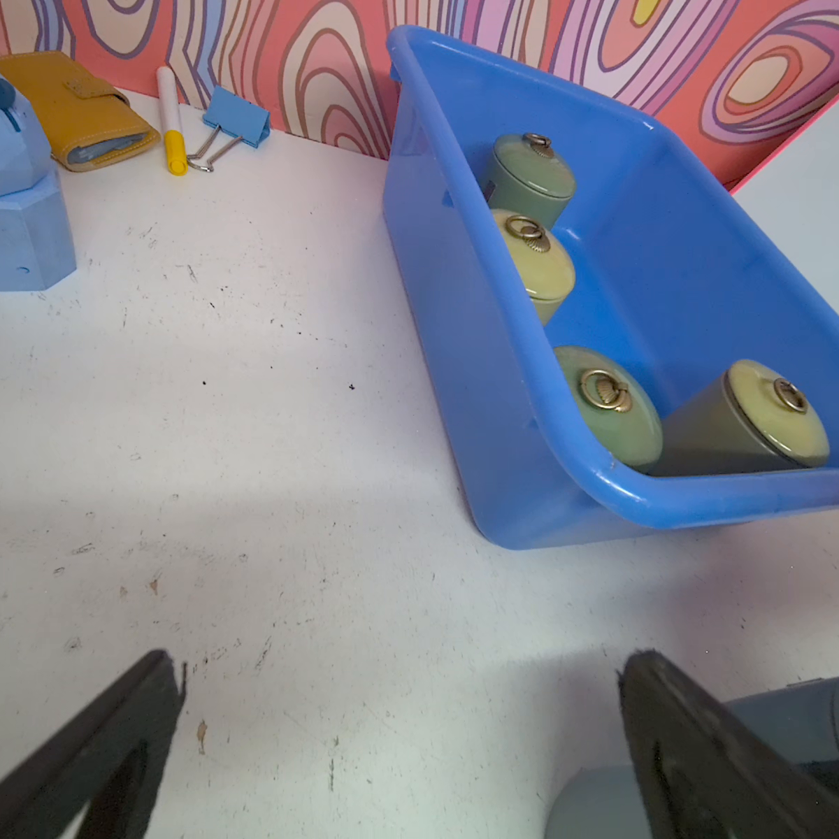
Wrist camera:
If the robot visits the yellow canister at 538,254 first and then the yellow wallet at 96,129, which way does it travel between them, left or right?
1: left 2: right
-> 1
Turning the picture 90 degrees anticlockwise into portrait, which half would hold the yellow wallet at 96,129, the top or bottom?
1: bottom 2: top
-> 1
